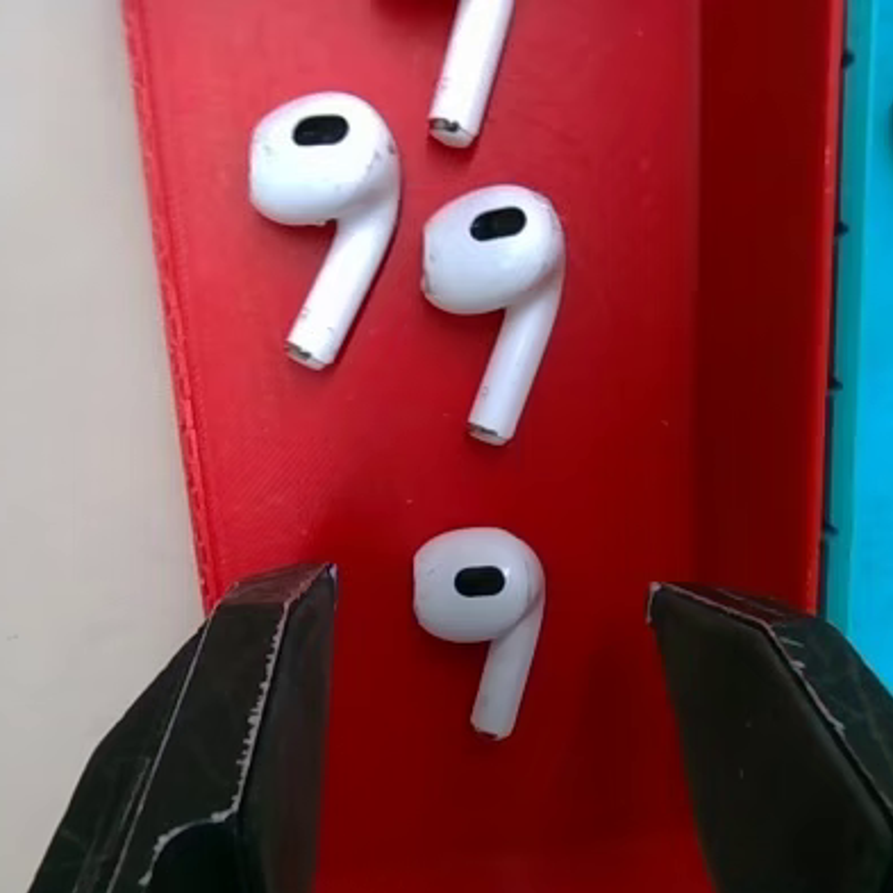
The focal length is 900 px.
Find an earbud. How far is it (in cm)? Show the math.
Pixel: (323, 153)
Endpoints: (324, 94), (324, 366)
Size in pixels = 366 - 94 = 272 px
Actual size: about 3.1 cm
Depth = focal length * actual size / size in pixels = 900 * 3.1 / 272 = 10.3 cm
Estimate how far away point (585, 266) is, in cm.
11.6
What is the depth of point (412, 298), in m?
0.114
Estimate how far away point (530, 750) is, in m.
0.127
